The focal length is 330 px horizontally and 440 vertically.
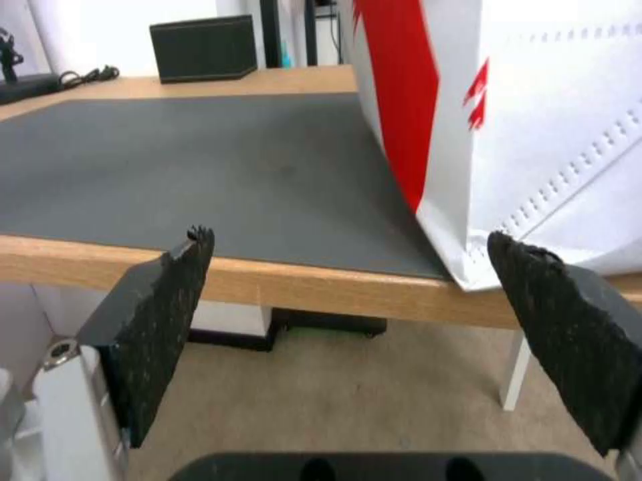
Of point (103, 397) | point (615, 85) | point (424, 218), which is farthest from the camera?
point (424, 218)

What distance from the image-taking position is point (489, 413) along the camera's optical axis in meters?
0.991

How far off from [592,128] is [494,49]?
0.061 meters

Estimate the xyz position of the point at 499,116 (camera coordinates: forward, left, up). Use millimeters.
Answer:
(169, -94, 50)

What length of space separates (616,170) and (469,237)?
0.077 m

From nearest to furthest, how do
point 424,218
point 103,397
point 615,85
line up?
point 103,397 < point 615,85 < point 424,218

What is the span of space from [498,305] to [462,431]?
89.5cm

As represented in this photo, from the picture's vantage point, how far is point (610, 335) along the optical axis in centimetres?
7.5

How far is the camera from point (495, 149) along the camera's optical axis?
175 mm

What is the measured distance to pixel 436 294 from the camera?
0.212 m

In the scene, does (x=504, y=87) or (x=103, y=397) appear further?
(x=504, y=87)

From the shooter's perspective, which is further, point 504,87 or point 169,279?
point 504,87

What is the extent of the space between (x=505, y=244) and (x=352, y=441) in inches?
37.27

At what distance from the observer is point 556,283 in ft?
0.296

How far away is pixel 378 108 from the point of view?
0.240 metres

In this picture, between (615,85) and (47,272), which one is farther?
(47,272)

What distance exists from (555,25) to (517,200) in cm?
6.7

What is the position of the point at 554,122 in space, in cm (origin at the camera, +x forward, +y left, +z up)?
(16.6, -12.1, 4.7)

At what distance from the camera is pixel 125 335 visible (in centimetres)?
7.3

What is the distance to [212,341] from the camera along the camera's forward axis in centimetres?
125.1

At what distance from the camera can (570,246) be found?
0.185 m

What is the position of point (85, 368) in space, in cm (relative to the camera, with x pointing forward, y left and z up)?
(6.6, 4.9, -2.0)
